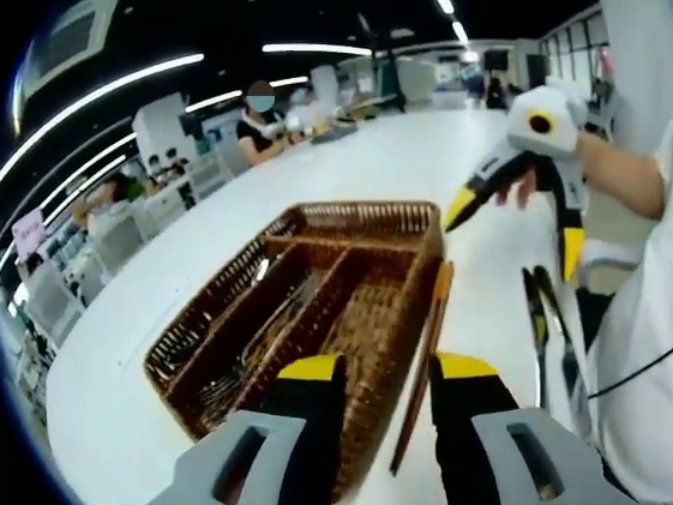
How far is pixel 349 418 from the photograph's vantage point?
0.424 feet

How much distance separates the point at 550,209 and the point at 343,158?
24.54 inches

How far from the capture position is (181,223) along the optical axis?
2.630 ft

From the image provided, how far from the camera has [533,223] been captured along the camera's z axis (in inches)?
10.96

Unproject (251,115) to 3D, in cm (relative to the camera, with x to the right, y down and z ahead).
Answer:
(-50.4, -75.0, 121.8)

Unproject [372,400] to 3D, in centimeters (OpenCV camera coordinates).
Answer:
(2.1, 10.1, 15.1)

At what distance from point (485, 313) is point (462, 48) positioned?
194.73 inches

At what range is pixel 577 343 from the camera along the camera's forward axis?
135 millimetres

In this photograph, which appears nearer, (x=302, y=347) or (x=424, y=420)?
(x=424, y=420)

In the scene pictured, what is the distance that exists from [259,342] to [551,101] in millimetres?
377

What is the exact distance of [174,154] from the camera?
2923mm

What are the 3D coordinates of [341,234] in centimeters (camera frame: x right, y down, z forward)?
(0.7, -2.8, 39.3)

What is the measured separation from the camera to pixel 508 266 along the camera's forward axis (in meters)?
0.240

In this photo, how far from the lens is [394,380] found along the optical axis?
0.597 ft

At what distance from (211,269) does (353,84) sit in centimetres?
486.6

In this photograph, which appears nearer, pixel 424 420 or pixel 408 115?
pixel 424 420

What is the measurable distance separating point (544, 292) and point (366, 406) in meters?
0.208

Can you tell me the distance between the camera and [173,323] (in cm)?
26.0

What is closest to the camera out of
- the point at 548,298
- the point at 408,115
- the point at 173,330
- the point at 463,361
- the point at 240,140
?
the point at 463,361

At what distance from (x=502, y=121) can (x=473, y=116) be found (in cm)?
19.4

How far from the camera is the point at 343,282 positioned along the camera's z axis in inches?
10.63

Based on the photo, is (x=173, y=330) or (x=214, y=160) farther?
(x=214, y=160)

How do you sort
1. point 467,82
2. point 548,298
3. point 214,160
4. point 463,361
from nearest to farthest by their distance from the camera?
1. point 463,361
2. point 548,298
3. point 214,160
4. point 467,82
